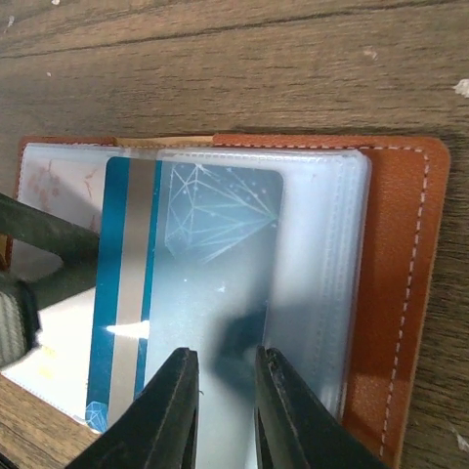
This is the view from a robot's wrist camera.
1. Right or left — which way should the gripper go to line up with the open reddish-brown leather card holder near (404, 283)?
Right.
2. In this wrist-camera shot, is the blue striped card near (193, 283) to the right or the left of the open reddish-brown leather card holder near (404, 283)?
Left.
